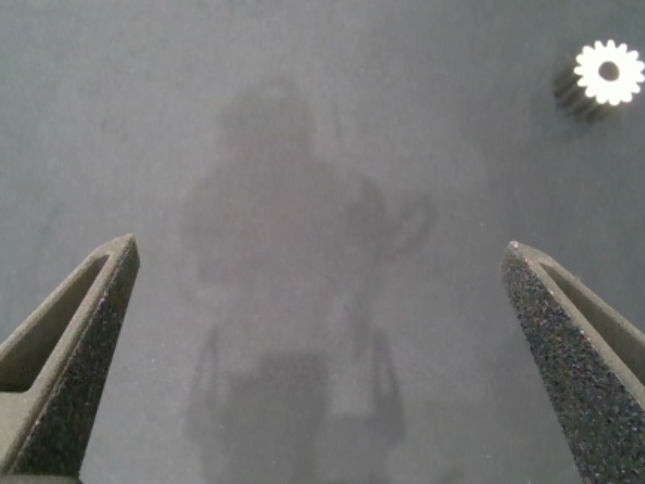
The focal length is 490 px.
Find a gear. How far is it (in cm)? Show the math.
Position in the image: (599, 84)
Edges: (576, 60), (629, 102)
Size in pixels = sqrt((629 - 576)^2 + (102 - 60)^2) = 68 px
Physical size: about 4.1 cm
Depth = focal length * physical size / size in pixels = 490 * 4.1 / 68 = 29.5 cm
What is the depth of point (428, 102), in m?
0.32
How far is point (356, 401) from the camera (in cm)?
29.5
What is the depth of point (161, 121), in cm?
31.9
